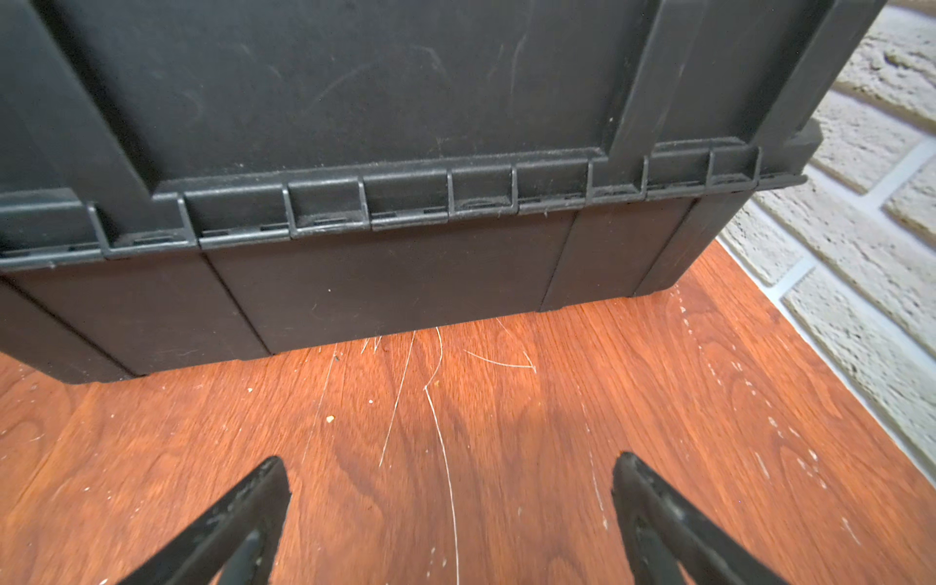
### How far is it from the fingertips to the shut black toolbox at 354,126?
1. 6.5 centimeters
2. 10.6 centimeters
2

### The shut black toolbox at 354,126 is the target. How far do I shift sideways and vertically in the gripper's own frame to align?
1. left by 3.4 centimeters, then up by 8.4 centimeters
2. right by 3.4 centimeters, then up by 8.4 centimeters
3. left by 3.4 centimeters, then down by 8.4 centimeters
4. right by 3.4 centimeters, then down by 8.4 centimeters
1

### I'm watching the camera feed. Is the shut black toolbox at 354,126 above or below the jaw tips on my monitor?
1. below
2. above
2

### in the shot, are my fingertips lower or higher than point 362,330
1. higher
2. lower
2

